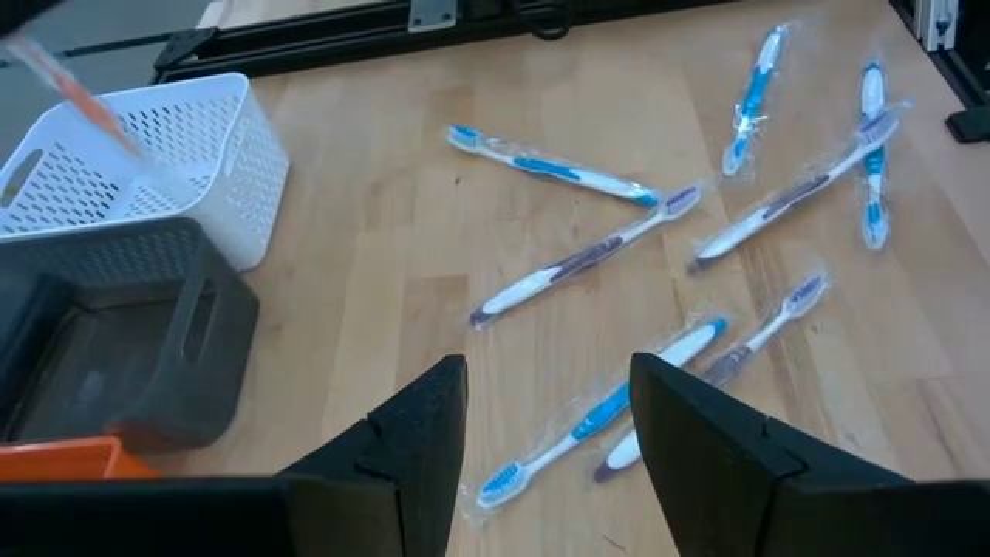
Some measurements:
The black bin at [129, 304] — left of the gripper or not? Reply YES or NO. YES
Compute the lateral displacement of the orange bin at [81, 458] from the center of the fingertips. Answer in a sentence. The arm's lateral step to align the jaws with the orange bin at [81, 458] is 25.5 cm to the left.
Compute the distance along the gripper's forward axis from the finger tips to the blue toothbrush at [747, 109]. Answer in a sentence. The forward distance from the fingertips along the gripper's pointing direction to the blue toothbrush at [747, 109] is 32.2 cm.
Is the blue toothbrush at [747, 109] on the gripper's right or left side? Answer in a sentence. To reach the blue toothbrush at [747, 109], the hand has to go right.
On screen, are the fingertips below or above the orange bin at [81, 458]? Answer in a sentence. In the photo, the fingertips are above the orange bin at [81, 458].
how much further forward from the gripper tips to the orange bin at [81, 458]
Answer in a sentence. Along the tool axis, the orange bin at [81, 458] sits beyond the tool tip by 14.0 cm.
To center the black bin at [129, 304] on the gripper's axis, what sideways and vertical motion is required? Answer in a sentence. In the gripper's own frame, pointing the fingers straight at the black bin at [129, 304] calls for a shift of 31.4 cm to the left and 9.9 cm down.
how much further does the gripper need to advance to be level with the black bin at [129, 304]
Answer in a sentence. The black bin at [129, 304] lies ahead of the gripper tips, along the gripper axis, by 27.8 cm.
